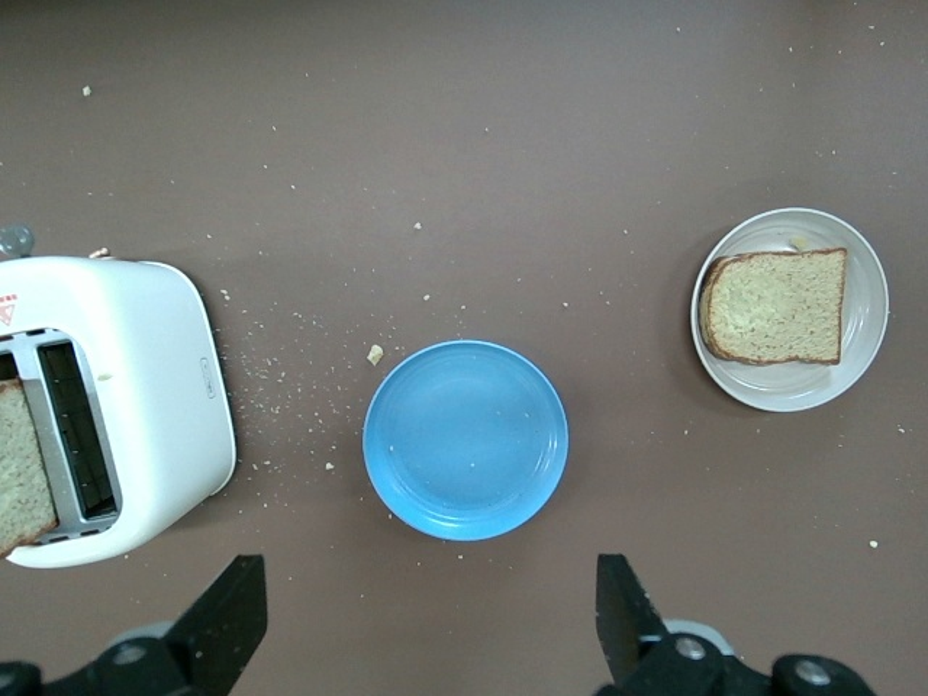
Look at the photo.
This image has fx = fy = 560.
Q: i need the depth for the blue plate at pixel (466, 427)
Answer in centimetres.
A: About 55.8 centimetres from the camera.
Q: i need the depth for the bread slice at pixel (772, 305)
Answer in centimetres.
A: About 54.1 centimetres from the camera.
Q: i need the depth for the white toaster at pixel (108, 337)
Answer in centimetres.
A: About 38.6 centimetres from the camera.
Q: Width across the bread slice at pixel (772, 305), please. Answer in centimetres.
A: Probably around 14.0 centimetres.
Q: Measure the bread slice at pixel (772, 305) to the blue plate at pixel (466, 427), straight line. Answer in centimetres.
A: Around 32.0 centimetres, point to point.
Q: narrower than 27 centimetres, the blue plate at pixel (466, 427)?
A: Yep
